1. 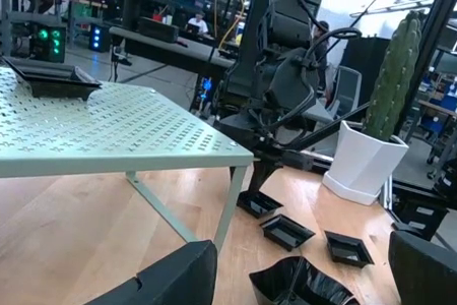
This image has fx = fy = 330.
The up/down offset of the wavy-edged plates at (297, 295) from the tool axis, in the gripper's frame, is 179 mm down.
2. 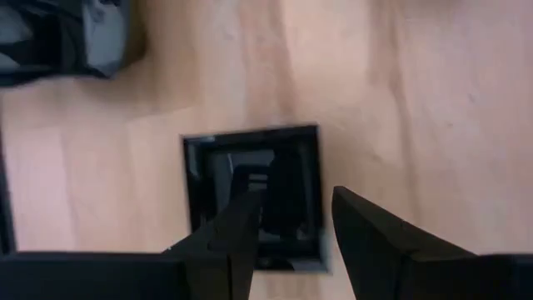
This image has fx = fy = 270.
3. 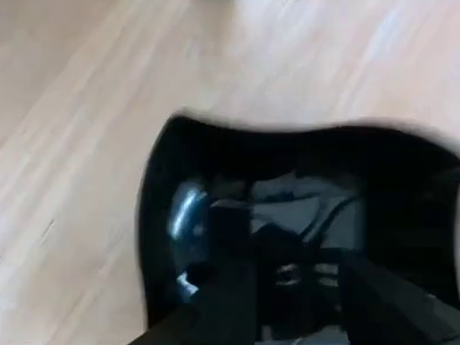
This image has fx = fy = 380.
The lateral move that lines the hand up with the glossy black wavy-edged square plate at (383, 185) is 32 mm to the right.
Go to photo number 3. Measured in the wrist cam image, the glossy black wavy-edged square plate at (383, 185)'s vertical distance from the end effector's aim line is 17 mm up.
